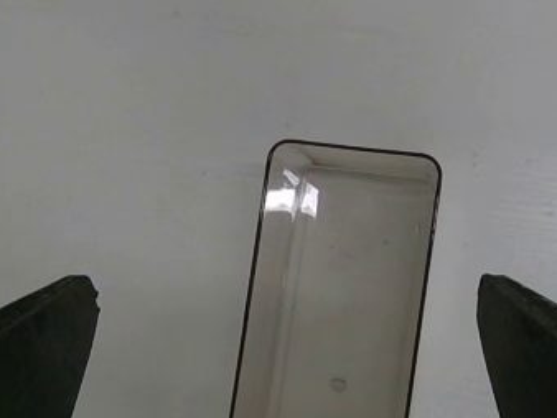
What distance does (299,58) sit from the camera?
0.359 m

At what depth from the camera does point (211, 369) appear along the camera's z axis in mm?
351

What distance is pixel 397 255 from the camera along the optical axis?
0.333 metres

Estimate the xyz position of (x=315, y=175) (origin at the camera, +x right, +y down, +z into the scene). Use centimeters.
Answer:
(2.0, -1.8, 34.9)

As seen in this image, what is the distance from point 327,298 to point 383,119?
10.0cm

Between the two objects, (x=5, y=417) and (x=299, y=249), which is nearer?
(x=5, y=417)

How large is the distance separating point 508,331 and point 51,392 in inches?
3.59

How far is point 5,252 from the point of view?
0.391 m

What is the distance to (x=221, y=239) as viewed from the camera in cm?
35.8

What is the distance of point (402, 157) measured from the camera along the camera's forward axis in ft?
1.102

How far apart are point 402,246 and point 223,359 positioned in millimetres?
114

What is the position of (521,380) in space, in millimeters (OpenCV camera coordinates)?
(46, 32, 118)

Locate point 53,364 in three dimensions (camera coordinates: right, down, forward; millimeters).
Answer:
(-44, 31, 129)

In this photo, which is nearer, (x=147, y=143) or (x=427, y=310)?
(x=427, y=310)

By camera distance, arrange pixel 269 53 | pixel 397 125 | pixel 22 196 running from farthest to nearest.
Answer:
pixel 22 196 > pixel 269 53 > pixel 397 125

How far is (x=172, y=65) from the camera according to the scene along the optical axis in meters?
0.378

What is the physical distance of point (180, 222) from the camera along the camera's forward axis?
1.198 ft

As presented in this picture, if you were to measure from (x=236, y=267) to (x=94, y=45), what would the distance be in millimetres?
161

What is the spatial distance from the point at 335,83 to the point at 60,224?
0.180m

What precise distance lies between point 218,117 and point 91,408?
17.9cm

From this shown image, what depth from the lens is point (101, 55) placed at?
0.391 meters

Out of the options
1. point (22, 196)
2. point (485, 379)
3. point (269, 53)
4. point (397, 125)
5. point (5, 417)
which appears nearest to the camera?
point (5, 417)

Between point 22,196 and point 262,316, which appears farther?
point 22,196
